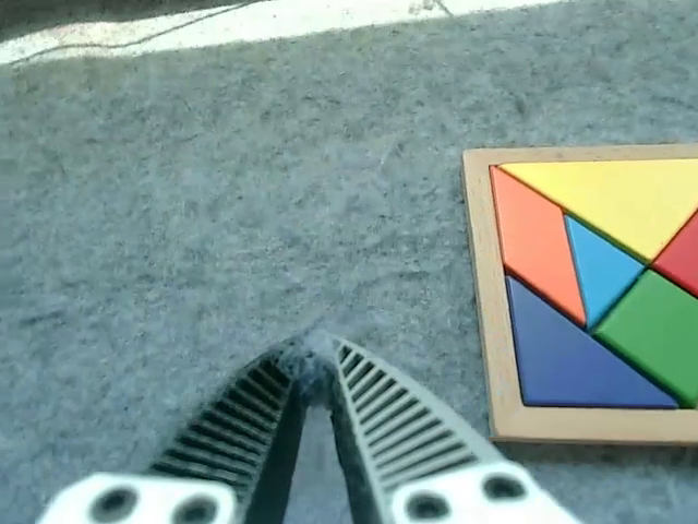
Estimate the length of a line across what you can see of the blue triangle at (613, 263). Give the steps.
Physical span ≈ 2.1 cm
Opposite edges: (577, 272), (634, 259)
Span in pixels = √((634 − 577)² + (272 − 259)²) = 58 px
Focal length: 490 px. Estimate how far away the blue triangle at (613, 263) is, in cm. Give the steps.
Distance = focal length × physical span ÷ span in pixels = 490 × 2.1 ÷ 58 = 17.7 cm
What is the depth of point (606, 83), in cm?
23.9
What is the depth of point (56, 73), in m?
0.281
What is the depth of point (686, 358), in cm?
16.0
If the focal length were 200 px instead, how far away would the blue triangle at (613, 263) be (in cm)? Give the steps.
Distance = focal length × physical span ÷ span in pixels = 200 × 2.1 ÷ 58 = 7.2 cm
